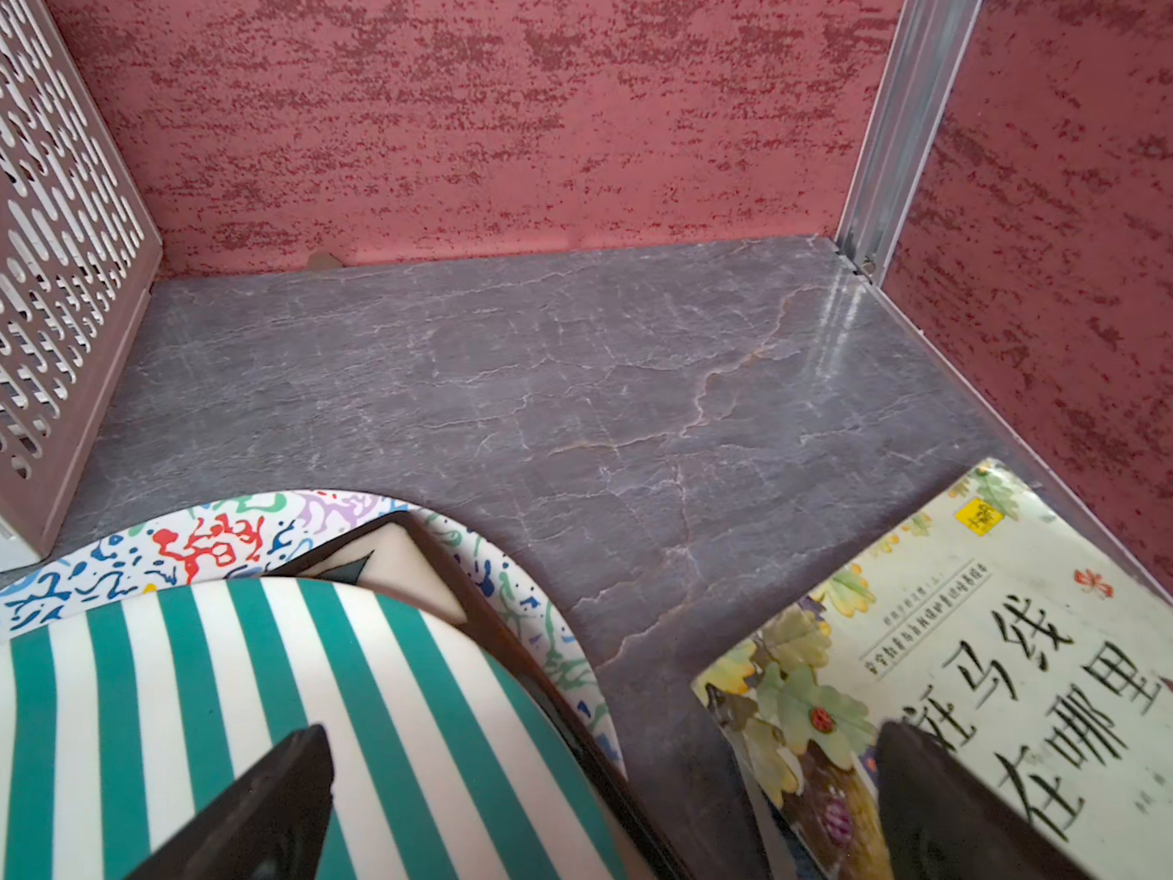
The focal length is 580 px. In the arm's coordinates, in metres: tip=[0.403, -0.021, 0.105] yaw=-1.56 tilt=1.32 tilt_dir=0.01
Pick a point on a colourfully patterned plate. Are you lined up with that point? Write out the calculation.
Colourfully patterned plate: pixel (209, 544)
Where the gripper would land if lowered vertically: (600, 871)
Gap right in the picture: about -0.156 m
Gap up in the picture: about 0.106 m
Picture right, in the arm's axes = (cos(yaw), sin(yaw)) = (cos(-1.56), sin(-1.56)) = (0.011, -1.000)
Picture up, in the arm's axes = (-sin(yaw), cos(yaw)) = (1.000, 0.011)
Move = gap right * picture right + gap up * picture up = -0.156 * (0.011, -1.000) + 0.106 * (1.000, 0.011) = (0.104, 0.157) m
New position = tip + move = (0.403, -0.021) + (0.104, 0.157) = (0.507, 0.136) m
Distance to move = sqrt(0.104^2 + 0.157^2) = 0.188 m
Lined up (within 0.02 m)? 0.188 >= 0.02, so no
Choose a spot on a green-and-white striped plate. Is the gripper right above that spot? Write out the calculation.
Green-and-white striped plate: pixel (139, 732)
Where the gripper would land if lowered vertically: (600, 871)
Gap right in the picture: about -0.132 m
Gap up in the picture: about 0.031 m
Picture right, in the arm's axes = (cos(yaw), sin(yaw)) = (cos(-1.56), sin(-1.56)) = (0.011, -1.000)
Picture up, in the arm's axes = (-sin(yaw), cos(yaw)) = (1.000, 0.011)
Move = gap right * picture right + gap up * picture up = -0.132 * (0.011, -1.000) + 0.031 * (1.000, 0.011) = (0.030, 0.132) m
New position = tip + move = (0.403, -0.021) + (0.030, 0.132) = (0.433, 0.111) m
Distance to move = sqrt(0.030^2 + 0.132^2) = 0.135 m
Lined up (within 0.02 m)? 0.135 >= 0.02, so no
